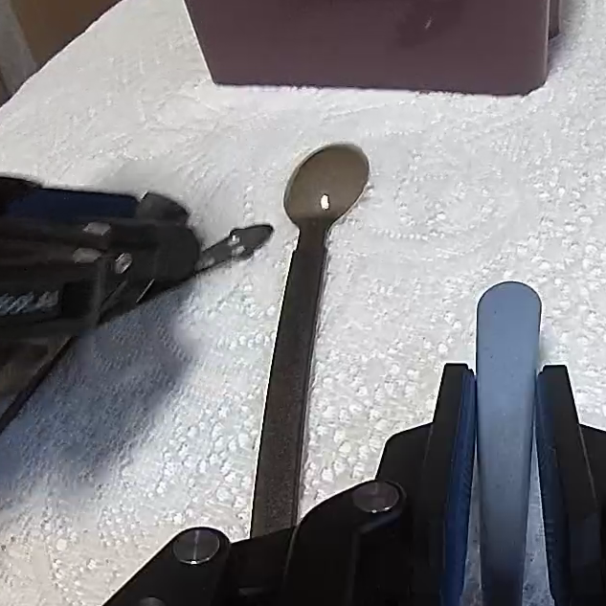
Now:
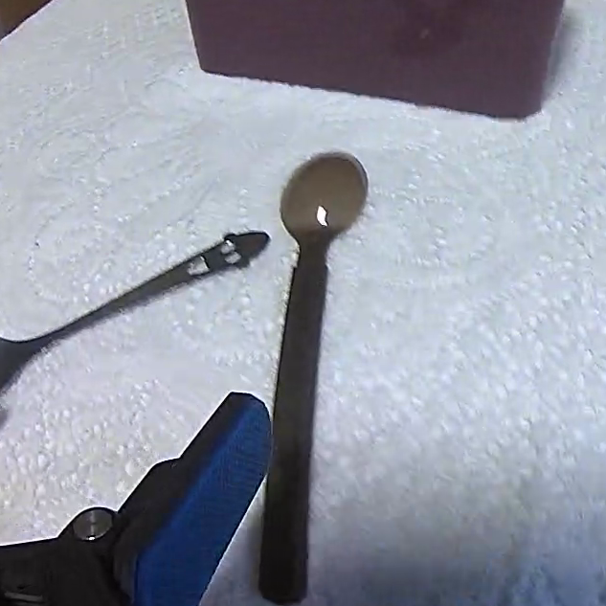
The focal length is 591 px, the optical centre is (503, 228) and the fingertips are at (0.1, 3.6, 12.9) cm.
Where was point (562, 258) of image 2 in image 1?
[563, 223]
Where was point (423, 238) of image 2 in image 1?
[422, 215]
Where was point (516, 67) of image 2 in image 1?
[512, 42]
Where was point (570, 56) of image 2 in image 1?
[573, 30]
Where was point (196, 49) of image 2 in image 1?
[207, 64]
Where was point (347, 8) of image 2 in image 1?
[341, 4]
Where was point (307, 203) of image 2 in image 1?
[310, 191]
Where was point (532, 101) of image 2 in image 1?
[534, 75]
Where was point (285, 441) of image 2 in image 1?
[278, 420]
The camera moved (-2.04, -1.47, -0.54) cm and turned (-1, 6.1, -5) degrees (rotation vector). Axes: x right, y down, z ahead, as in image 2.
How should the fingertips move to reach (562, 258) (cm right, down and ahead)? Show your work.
In image 1: (563, 223)
Lens distortion: small
With the camera's turn undone = (563, 223) rotated by (1, -6.1, 5) degrees = (501, 215)
Shift in x = 501 - 562 = -61 px
Pixels from centre = 501 - 503 = -2 px
Depth = (focal length * move right - pixels from centre * move ahead) / shift = (591 * (-2.04) - (-2) * (-0.54)) / (-61) = (-1205.64 - 1.08) / (-61) = -1206.72 / (-61) = 19.8 cm
Right of the camera = (x - centre x) * depth / focal length = (562 - 503) * 19.8 / 591 = 2.0 cm
Down from the camera = (y - centre y) * depth / focal length = (258 - 228) * 19.8 / 591 = 1.0 cm
From the fingertips = (right, down, depth) - fingertips = (2.0, 1.0, 19.8) - (0.1, 3.6, 12.9) = (1.9, -2.6, 6.9) cm
If I closed now, would that point be between the fingertips? no
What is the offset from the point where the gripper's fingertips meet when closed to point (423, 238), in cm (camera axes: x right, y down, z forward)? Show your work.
In image 1: (422, 215)
Lens distortion: small
With the camera's turn undone = (422, 215) rotated by (1, -6.1, 5) degrees = (359, 194)
Shift in x = 359 - 423 = -64 px
Pixels from centre = 359 - 503 = -144 px
Depth = (focal length * move right - pixels from centre * move ahead) / shift = (591 * (-2.04) - (-144) * (-0.54)) / (-64) = (-1205.64 - 77.76) / (-64) = -1283.4 / (-64) = 20.1 cm
Right of the camera = (x - centre x) * depth / focal length = (423 - 503) * 20.1 / 591 = -2.7 cm
Down from the camera = (y - centre y) * depth / focal length = (238 - 228) * 20.1 / 591 = 0.3 cm
From the fingertips = (right, down, depth) - fingertips = (-2.7, 0.3, 20.1) - (0.1, 3.6, 12.9) = (-2.8, -3.3, 7.2) cm
If I closed now, would that point be between the fingertips? no
